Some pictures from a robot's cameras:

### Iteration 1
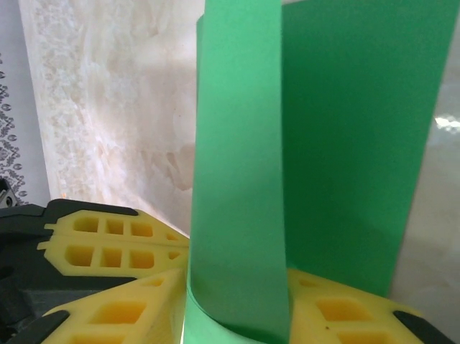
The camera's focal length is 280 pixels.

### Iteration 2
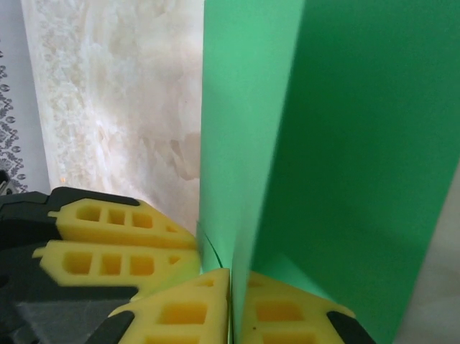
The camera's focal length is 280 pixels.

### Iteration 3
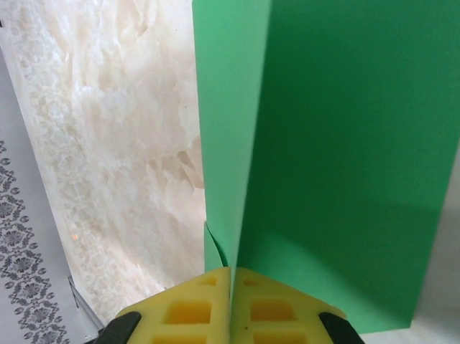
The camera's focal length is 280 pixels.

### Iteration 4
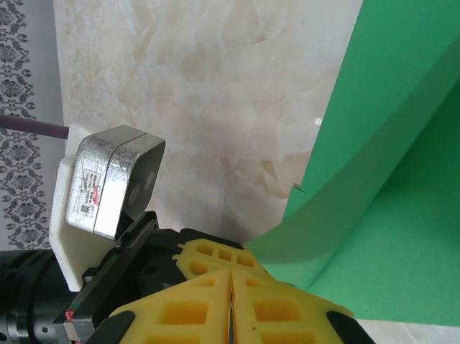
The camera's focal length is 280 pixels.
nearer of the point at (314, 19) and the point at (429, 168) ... point at (429, 168)
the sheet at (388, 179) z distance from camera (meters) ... 0.111
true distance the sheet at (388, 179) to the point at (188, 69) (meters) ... 0.153
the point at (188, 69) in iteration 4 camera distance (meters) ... 0.204
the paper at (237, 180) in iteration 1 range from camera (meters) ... 0.076
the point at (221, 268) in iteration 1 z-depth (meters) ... 0.084
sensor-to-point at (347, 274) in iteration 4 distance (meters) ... 0.129
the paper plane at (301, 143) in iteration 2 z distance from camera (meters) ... 0.085
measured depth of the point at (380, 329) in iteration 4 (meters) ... 0.123
